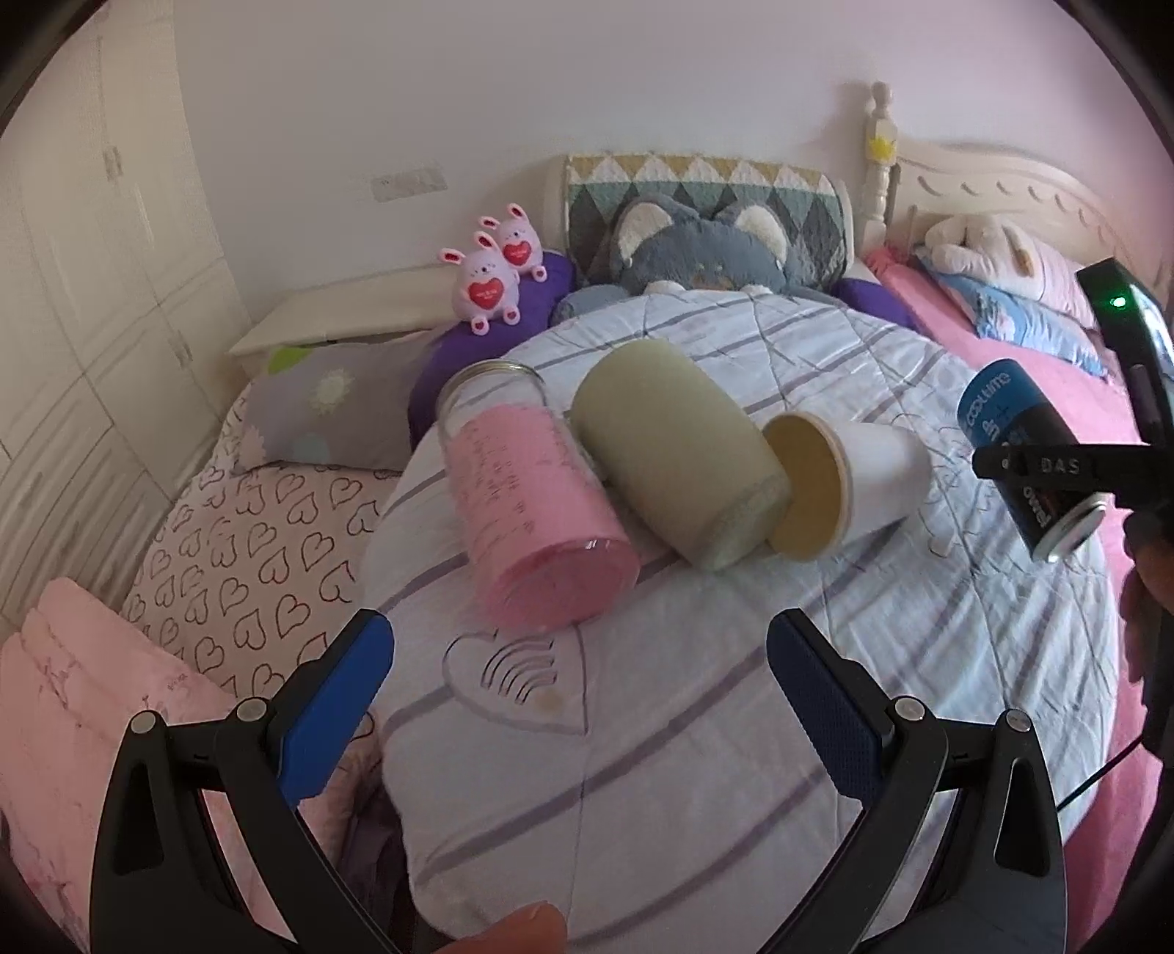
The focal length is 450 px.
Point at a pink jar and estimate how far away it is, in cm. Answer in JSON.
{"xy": [552, 558], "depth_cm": 16.0}
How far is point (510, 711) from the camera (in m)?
0.17
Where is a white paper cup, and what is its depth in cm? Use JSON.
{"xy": [858, 478], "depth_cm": 16.9}
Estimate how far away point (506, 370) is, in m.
0.24
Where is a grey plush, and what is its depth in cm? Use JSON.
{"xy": [662, 240], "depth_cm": 81.9}
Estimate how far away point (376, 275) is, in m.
1.33
